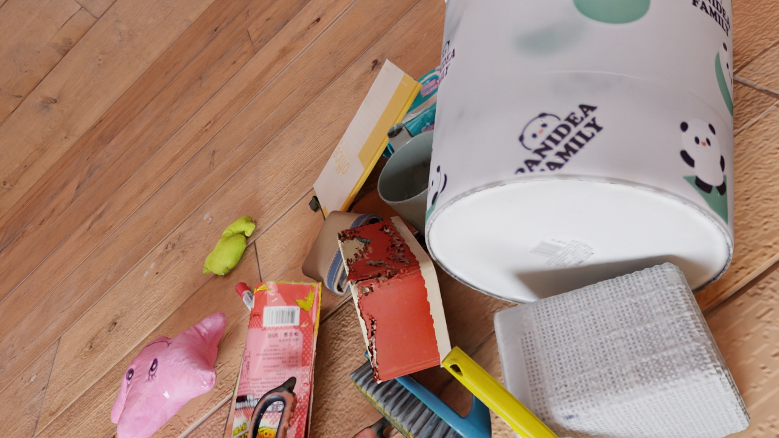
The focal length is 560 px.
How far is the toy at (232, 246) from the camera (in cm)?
83.9
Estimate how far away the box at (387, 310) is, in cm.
46.9
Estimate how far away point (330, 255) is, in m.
0.596
